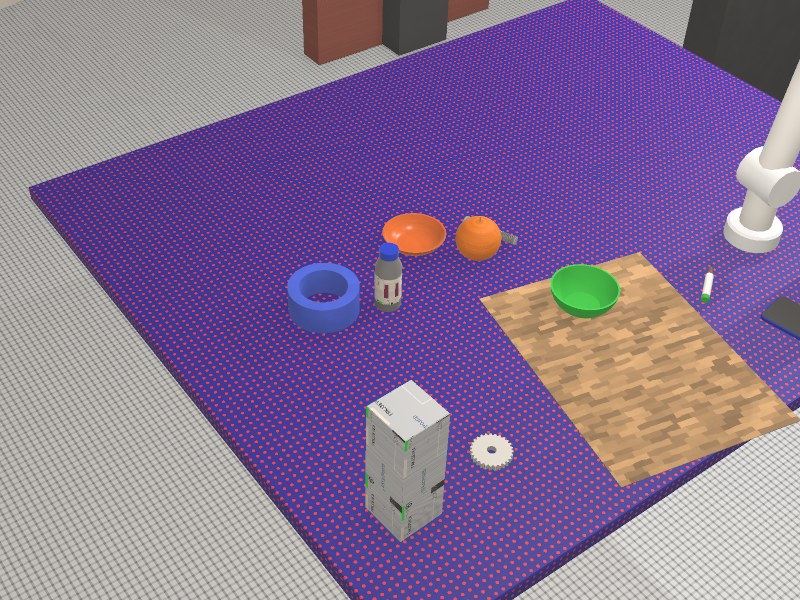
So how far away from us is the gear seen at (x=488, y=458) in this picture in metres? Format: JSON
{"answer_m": 1.48}
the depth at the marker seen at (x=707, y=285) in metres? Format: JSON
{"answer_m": 1.76}
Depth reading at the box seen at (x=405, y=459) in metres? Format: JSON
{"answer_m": 1.28}
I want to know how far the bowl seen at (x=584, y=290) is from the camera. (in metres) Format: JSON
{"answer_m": 1.75}
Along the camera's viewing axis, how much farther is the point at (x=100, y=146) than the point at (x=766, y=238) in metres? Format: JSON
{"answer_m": 1.58}
